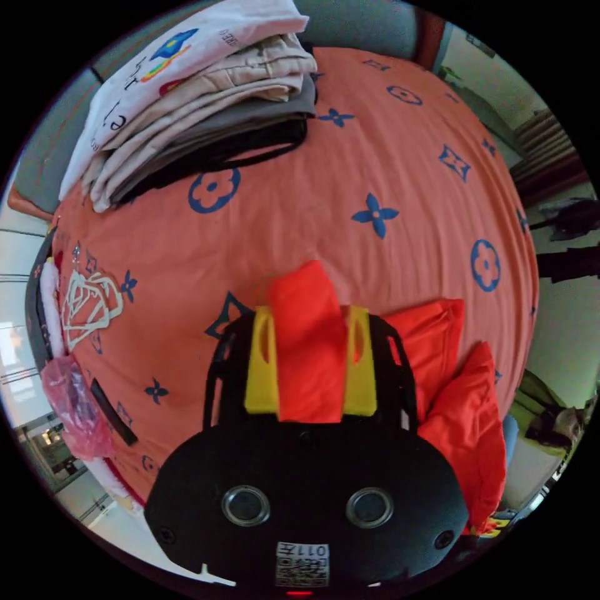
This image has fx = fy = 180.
Distance to point x=187, y=396 exceeds distance to point x=440, y=260 by how much (meters)? Roughly is fine. Return JSON. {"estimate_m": 0.02}
For this image, determine the depth of point x=234, y=247. I need it in meters. Roughly is fine. Return JSON. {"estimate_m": 0.15}
What is the distance between the camera and point x=189, y=338 (meters)? Roughly is fine. Return JSON. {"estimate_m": 0.16}
What distance separates point x=211, y=161 from the camera (meters)? Roughly is fine. Return JSON. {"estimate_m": 0.14}
Depth estimate for point x=215, y=172, please. I need it in meters. Roughly is fine. Return JSON. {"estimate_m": 0.15}
How much distance lies between point x=215, y=172 and point x=455, y=375, point to point (meters)? Roughly is fine. Return JSON. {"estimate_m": 0.35}
